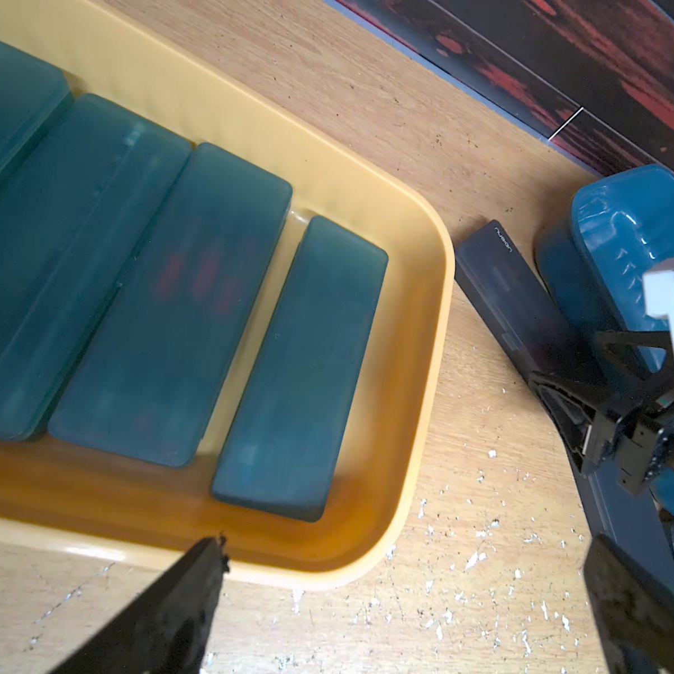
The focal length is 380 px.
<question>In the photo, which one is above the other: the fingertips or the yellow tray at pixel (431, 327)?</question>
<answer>In the photo, the yellow tray at pixel (431, 327) is above the fingertips.</answer>
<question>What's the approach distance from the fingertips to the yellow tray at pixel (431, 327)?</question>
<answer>Roughly 17.5 cm ahead of the tips.</answer>
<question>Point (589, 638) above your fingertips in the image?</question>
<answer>No.</answer>
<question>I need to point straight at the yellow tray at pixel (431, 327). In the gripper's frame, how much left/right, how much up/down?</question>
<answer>It's 2.6 cm to the right and 2.3 cm down in the gripper's frame.</answer>
